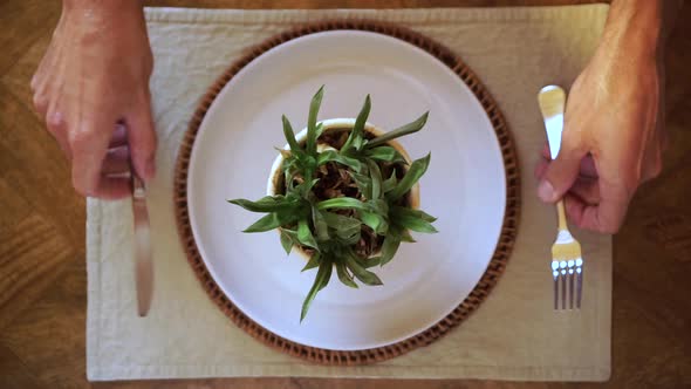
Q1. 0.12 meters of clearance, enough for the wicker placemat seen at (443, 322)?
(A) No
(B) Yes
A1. (A)

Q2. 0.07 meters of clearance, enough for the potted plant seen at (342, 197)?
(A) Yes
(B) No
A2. (B)

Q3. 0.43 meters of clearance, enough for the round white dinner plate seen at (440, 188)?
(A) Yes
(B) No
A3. (A)

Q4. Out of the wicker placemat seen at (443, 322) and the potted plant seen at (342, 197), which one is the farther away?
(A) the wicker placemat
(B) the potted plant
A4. (A)

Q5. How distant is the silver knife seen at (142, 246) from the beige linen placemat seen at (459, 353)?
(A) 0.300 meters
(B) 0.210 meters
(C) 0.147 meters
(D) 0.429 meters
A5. (A)

